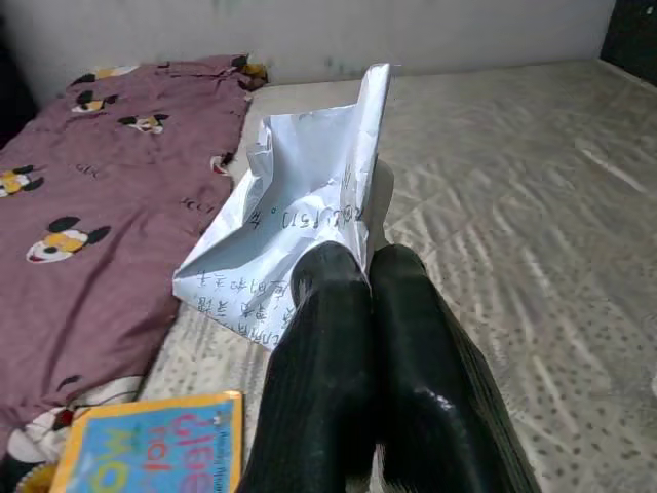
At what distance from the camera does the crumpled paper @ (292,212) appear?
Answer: 13.3 cm.
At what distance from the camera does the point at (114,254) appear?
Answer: 69.1 cm.
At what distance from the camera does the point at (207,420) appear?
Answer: 46.5 cm.
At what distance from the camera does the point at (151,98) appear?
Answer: 117.3 cm.
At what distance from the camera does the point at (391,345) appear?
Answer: 6.6 cm.
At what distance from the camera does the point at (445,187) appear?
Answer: 80.3 cm.
